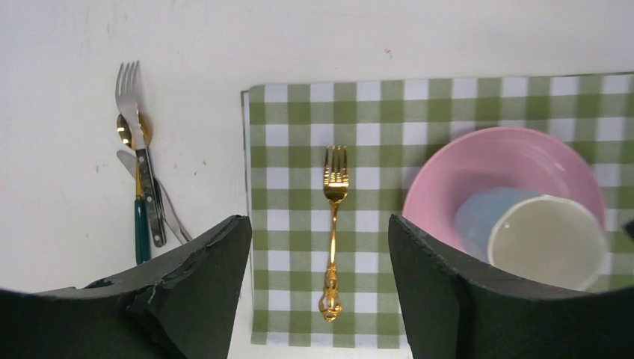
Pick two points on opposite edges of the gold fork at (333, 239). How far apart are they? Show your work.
True size ≈ 20.2 cm
Endpoints: (330, 321), (337, 147)
Apparent size = √((337 − 330)² + (321 − 147)²) = 174 px
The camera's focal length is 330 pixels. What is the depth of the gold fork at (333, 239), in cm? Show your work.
Depth = focal length × true size ÷ apparent size = 330 × 20.2 ÷ 174 = 38.3 cm
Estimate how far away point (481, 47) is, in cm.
33.9
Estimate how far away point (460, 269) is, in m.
0.083
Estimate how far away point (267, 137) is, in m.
0.364
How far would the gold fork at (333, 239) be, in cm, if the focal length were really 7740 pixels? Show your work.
Depth = focal length × true size ÷ apparent size = 7740 × 20.2 ÷ 174 = 898.6 cm
